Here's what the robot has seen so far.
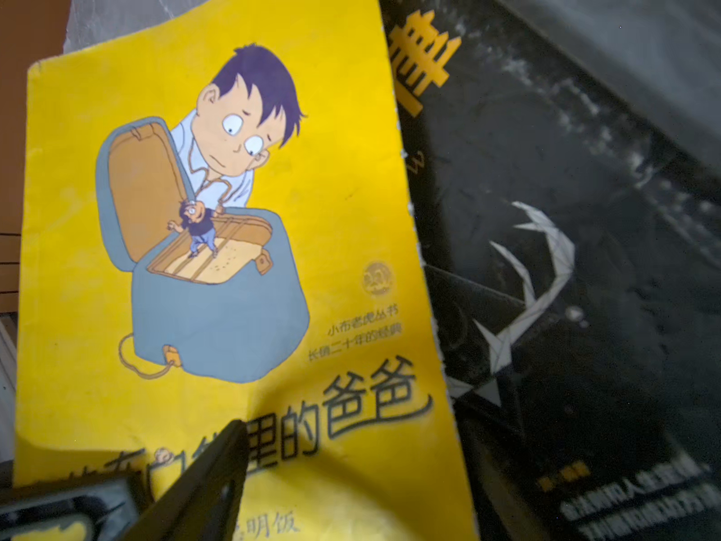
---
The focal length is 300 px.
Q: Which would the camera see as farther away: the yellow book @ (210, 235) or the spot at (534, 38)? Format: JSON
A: {"answer": "yellow book @ (210, 235)"}
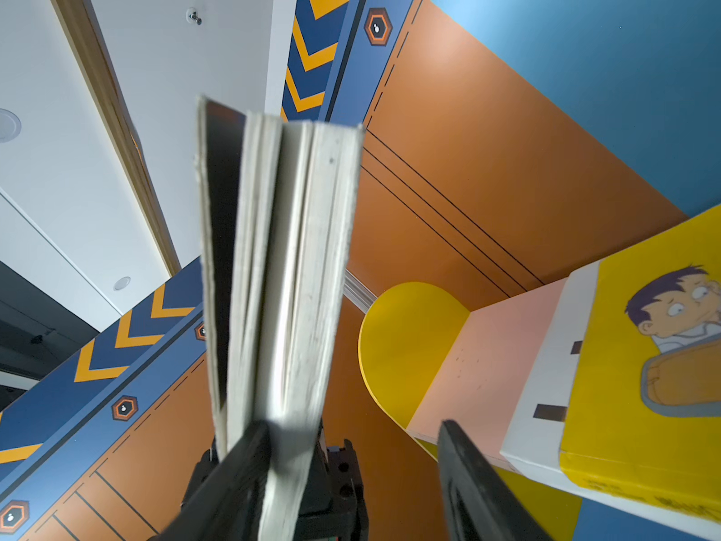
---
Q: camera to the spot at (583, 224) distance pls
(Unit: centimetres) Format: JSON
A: {"answer_cm": 45.3}
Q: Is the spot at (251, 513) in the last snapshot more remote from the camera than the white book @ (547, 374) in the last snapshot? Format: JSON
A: {"answer": false}
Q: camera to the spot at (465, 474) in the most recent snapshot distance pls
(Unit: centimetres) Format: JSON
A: {"answer_cm": 7.4}
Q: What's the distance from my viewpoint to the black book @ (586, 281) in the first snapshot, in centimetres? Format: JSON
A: {"answer_cm": 8.4}
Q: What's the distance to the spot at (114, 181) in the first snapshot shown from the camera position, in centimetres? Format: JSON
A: {"answer_cm": 11.8}
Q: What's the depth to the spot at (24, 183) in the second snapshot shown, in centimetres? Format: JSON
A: {"answer_cm": 133.4}
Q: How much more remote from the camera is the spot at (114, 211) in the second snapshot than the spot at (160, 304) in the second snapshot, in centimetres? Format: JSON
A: {"answer_cm": 113.3}
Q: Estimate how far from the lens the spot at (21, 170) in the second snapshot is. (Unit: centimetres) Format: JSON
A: {"answer_cm": 129.4}
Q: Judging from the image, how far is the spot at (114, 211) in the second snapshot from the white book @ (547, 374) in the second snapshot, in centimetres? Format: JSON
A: {"answer_cm": 235.4}
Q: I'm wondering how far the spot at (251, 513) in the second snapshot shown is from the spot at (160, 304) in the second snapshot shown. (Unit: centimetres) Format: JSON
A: {"answer_cm": 76.2}
